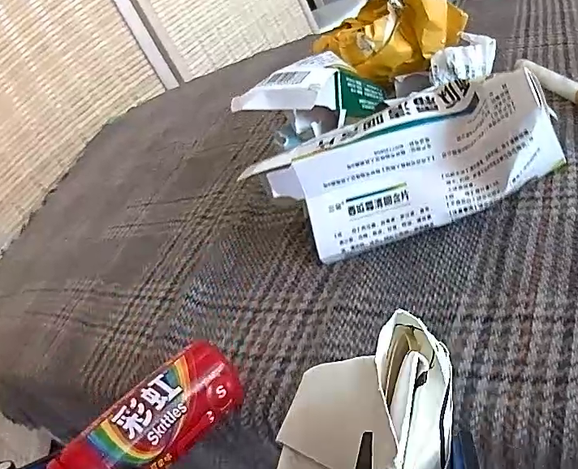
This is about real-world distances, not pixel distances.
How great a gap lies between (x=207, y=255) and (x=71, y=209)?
359 mm

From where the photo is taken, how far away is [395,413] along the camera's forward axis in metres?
0.109

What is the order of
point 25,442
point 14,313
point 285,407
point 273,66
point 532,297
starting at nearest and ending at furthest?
point 532,297, point 285,407, point 14,313, point 273,66, point 25,442

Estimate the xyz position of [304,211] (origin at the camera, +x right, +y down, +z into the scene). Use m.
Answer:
(0.009, -0.014, 0.307)

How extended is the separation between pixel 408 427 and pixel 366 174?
158mm

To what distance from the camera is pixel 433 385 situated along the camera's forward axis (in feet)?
0.388

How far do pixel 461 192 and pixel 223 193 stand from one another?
0.697 ft

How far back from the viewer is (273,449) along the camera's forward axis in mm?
217

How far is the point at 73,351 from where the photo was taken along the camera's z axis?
1.101 feet

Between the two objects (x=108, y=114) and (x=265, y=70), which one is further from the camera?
(x=108, y=114)

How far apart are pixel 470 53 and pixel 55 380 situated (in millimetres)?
361

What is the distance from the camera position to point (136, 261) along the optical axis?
382 mm

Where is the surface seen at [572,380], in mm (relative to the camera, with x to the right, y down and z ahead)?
(98, 49, 148)

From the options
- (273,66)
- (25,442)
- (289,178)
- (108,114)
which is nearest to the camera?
(289,178)

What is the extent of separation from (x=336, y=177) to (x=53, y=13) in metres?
0.832

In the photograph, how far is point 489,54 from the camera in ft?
0.999

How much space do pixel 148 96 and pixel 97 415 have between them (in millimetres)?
762

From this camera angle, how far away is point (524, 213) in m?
0.221

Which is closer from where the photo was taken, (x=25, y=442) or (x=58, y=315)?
(x=58, y=315)

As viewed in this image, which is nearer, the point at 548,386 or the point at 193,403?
the point at 548,386

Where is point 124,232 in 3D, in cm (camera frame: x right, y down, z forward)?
(-15.0, -0.6, 43.9)

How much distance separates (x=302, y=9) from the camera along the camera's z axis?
1237 mm

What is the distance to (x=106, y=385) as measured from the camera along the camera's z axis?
286 mm
